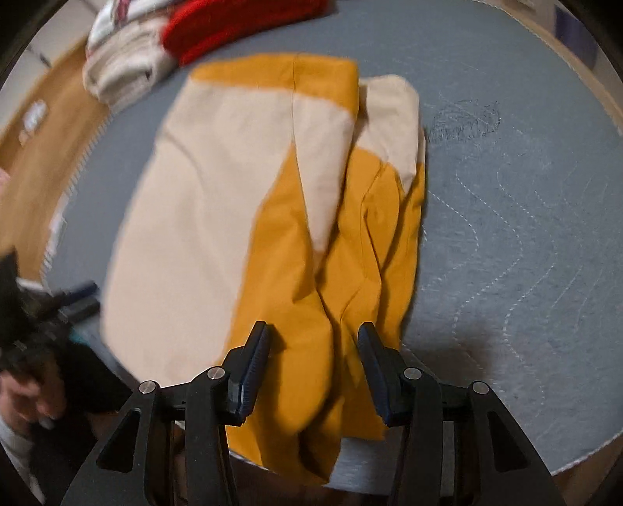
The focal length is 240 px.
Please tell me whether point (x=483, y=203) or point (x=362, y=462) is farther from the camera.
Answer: Point (x=483, y=203).
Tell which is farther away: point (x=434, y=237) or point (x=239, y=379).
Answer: Point (x=434, y=237).
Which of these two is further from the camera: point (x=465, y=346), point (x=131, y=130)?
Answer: Point (x=131, y=130).
